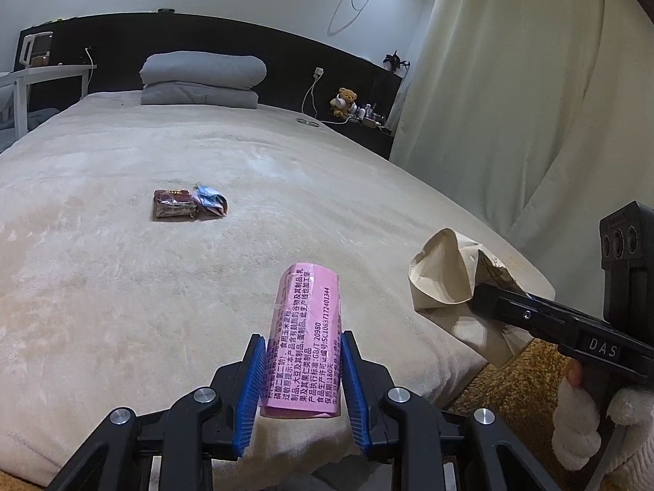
<question>Sweeping sideways from the photo's centre, which direction gets you to the beige bed cover at (116, 260) before you hit the edge, right or left?</question>
<answer>left</answer>
<question>If the camera may only move in a straight line, which of the dark red packet at (172, 204) or the pink wrapper at (305, 343) is the longer trip to bump?</question>
<answer>the dark red packet</answer>
<question>To make the centring error on the beige bed cover at (116, 260) worse, should the camera be rotated right or left?</question>
<answer>right</answer>
<question>To move the dark red packet at (172, 204) onto the spot of the pink wrapper at (305, 343) by the shortest path, which way does it go in the image, right or left?</question>
<answer>right</answer>
<question>Is the sign of range_to(the dark red packet at (172, 204)) minus range_to(the pink wrapper at (305, 343)) negative or positive?</question>
<answer>positive</answer>
